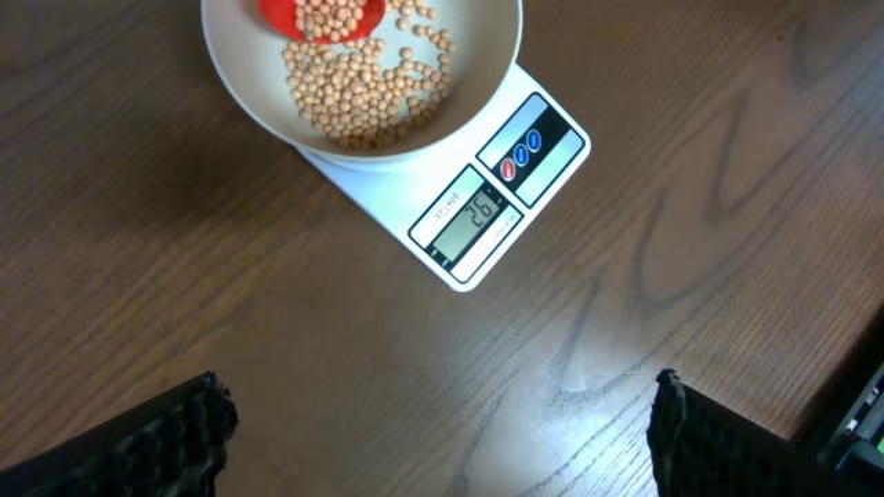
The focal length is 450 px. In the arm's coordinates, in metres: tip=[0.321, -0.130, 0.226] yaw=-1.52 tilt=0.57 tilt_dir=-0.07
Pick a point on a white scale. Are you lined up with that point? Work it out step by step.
White scale: pixel (459, 206)
Spot straight below the gripper: (417, 329)
Error right in the image ~ 0.027 m
Error up in the image ~ 0.088 m
Image right, in the arm's axes = (cos(yaw), sin(yaw)) = (cos(-1.52), sin(-1.52)) = (0.051, -0.999)
Image up, in the arm's axes = (-sin(yaw), cos(yaw)) = (0.999, 0.051)
Move = error right * image right + error up * image up = 0.027 * (0.051, -0.999) + 0.088 * (0.999, 0.051) = (0.089, -0.022) m
New position = tip + move = (0.321, -0.130) + (0.089, -0.022) = (0.410, -0.152) m
Distance to move = sqrt(0.089**2 + (-0.022)**2) = 0.092 m
Lined up (within 0.02 m)? 0.092 >= 0.02, so no
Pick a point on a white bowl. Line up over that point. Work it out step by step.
White bowl: pixel (484, 21)
Spot straight below the gripper: (417, 329)
Error right in the image ~ 0.037 m
Error up in the image ~ 0.194 m
Image right, in the arm's axes = (cos(yaw), sin(yaw)) = (cos(-1.52), sin(-1.52)) = (0.051, -0.999)
Image up, in the arm's axes = (-sin(yaw), cos(yaw)) = (0.999, 0.051)
Move = error right * image right + error up * image up = 0.037 * (0.051, -0.999) + 0.194 * (0.999, 0.051) = (0.196, -0.027) m
New position = tip + move = (0.321, -0.130) + (0.196, -0.027) = (0.517, -0.157) m
Distance to move = sqrt(0.196**2 + (-0.027)**2) = 0.198 m
Lined up to begin with (within 0.02 m)? 0.198 >= 0.02, so no
